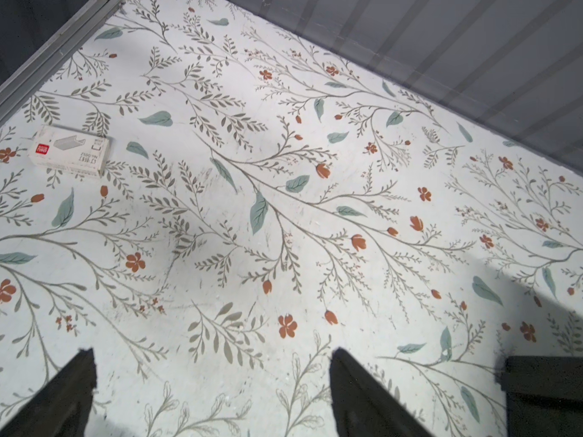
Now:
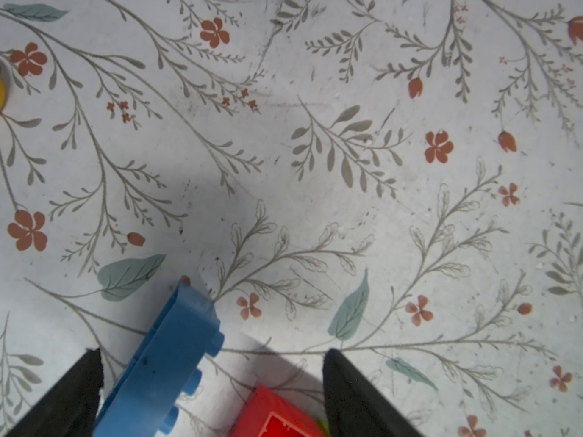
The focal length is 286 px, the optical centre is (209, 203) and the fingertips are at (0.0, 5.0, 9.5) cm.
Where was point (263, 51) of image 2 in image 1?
[167, 271]
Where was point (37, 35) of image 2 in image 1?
[11, 274]
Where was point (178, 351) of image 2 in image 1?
out of view
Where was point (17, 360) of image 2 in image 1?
out of view
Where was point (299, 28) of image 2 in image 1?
[190, 254]
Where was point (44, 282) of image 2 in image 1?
out of view
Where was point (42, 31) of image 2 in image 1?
[15, 271]
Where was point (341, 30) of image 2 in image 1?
[217, 254]
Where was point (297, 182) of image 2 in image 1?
[193, 364]
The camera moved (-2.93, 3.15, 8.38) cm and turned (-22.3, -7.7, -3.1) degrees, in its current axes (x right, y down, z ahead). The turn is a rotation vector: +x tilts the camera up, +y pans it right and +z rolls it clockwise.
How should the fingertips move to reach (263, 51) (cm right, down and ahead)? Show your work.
Match in image 1: (167, 271)
Lens distortion: small, but non-square pixels can throw off triangulation
Depth ~ 14.4 cm
Right of the camera ~ 2.7 cm
Down from the camera ~ -7.2 cm
Offset = (right, down, depth) - fingertips = (2.7, -7.2, 14.4) - (0.0, 5.0, 9.5) = (2.7, -12.2, 4.9) cm
Between the fingers? no
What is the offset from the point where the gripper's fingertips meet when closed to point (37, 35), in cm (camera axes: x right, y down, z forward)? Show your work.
Match in image 1: (11, 274)
Lens distortion: small, but non-square pixels can throw off triangulation
Depth ~ 13.6 cm
Right of the camera ~ -8.2 cm
Down from the camera ~ -7.5 cm
Offset = (right, down, depth) - fingertips = (-8.2, -7.5, 13.6) - (0.0, 5.0, 9.5) = (-8.2, -12.5, 4.1) cm
Between the fingers? no
